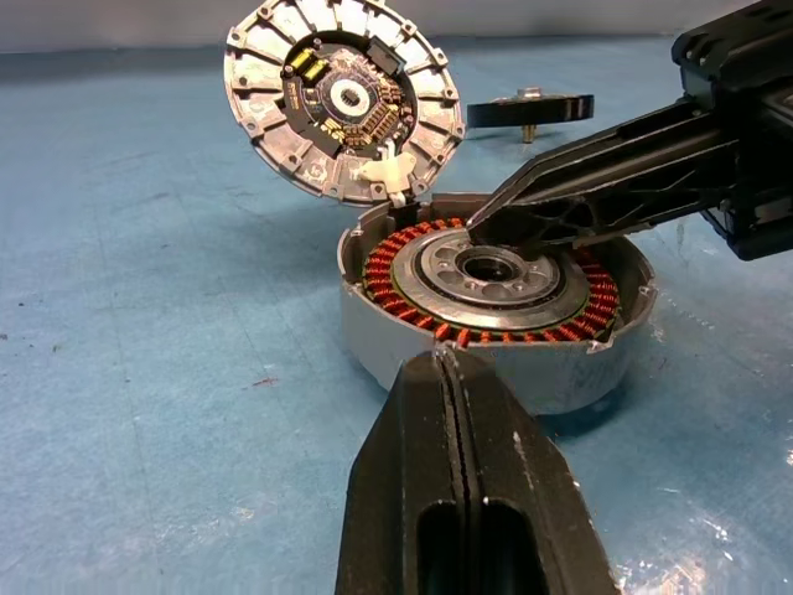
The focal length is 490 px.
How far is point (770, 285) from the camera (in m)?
0.207
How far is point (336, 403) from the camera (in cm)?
14.8
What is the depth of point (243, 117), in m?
0.164
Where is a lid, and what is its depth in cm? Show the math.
Position in the image: (345, 99)
Endpoints: (229, 102), (459, 102)
Span in pixels = 459 - 229 = 230 px
Physical span ≈ 9.0 cm
Depth = focal length · physical span / span in pixels = 490 · 9.0 / 230 = 19.2 cm
